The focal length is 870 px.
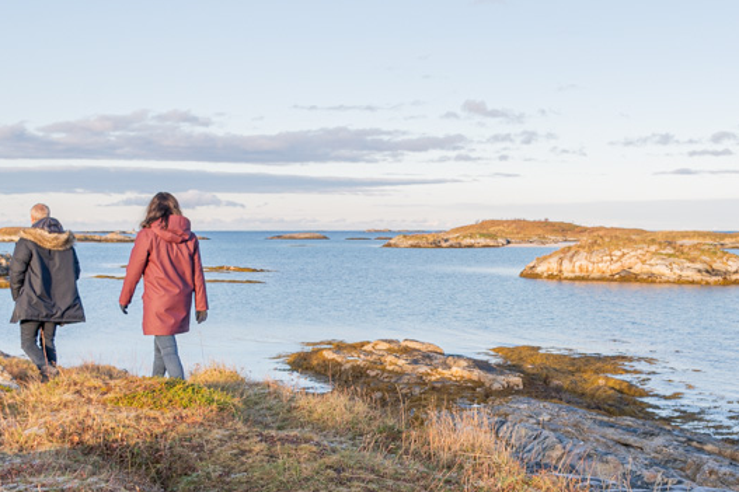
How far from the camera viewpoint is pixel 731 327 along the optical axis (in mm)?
37699

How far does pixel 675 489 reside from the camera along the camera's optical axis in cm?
1245

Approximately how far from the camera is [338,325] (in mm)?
39957

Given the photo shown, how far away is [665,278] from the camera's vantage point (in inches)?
2625

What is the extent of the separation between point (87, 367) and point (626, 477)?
359 inches

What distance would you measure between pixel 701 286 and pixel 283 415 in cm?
5618

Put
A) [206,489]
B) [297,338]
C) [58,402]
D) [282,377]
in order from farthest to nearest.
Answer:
[297,338] > [282,377] > [58,402] > [206,489]

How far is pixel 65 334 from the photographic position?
34004 mm

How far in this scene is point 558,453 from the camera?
48.9 feet

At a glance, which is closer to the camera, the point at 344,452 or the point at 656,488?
the point at 344,452

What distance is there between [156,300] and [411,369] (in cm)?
1276

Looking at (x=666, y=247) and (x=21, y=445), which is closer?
(x=21, y=445)

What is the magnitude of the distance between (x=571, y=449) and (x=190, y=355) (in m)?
17.4

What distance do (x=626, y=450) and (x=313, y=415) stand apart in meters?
6.50

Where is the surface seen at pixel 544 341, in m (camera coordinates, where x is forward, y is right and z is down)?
(33.86, 7.05, 3.87)

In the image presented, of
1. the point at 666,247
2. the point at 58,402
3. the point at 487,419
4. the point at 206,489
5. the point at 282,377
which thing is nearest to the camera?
the point at 206,489

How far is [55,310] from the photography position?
14112 mm

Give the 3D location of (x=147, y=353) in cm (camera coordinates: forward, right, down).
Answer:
(2880, -670, 351)

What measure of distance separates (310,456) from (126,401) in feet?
9.58

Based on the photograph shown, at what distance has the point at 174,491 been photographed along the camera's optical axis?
875 centimetres

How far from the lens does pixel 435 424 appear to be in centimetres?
1358

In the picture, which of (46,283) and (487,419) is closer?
(46,283)

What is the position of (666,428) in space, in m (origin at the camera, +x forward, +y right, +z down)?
(18.90, 6.85, 4.23)
